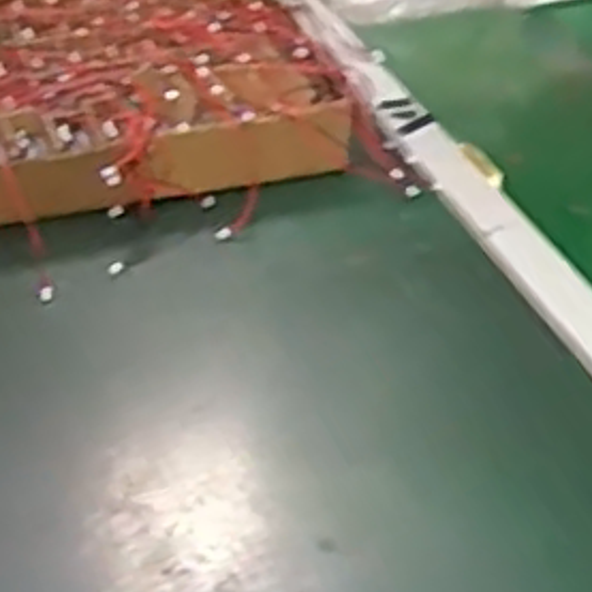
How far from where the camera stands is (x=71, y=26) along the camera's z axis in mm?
1007

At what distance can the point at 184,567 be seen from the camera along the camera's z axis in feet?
2.001

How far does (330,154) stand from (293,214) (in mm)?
53

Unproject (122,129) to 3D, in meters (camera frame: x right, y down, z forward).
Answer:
(-0.122, -0.117, 0.855)

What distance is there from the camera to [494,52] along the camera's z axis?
134.1 cm

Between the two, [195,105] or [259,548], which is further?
[195,105]

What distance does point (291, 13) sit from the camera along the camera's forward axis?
3.408ft

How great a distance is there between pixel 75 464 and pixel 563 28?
0.858 m

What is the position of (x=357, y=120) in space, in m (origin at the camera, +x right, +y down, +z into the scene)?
(0.045, -0.128, 0.886)

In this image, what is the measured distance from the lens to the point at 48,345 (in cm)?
77.5

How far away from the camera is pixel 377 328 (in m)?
0.777

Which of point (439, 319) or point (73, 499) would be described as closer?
point (73, 499)

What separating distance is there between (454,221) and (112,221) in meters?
0.241

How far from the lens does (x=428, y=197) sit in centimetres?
87.0

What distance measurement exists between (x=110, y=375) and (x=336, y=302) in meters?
0.152

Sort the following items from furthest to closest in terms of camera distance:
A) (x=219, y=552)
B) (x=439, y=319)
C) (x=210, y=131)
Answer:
1. (x=210, y=131)
2. (x=439, y=319)
3. (x=219, y=552)

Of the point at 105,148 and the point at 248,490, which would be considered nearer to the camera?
the point at 248,490

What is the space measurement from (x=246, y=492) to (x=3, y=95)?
40.6 centimetres

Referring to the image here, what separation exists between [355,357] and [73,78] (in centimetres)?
33.3

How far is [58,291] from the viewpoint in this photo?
0.796 meters

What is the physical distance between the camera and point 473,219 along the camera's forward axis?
2.835ft

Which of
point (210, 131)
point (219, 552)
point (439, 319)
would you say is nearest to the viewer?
point (219, 552)

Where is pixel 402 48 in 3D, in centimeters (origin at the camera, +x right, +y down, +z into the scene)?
(11.3, -26.2, 128.0)
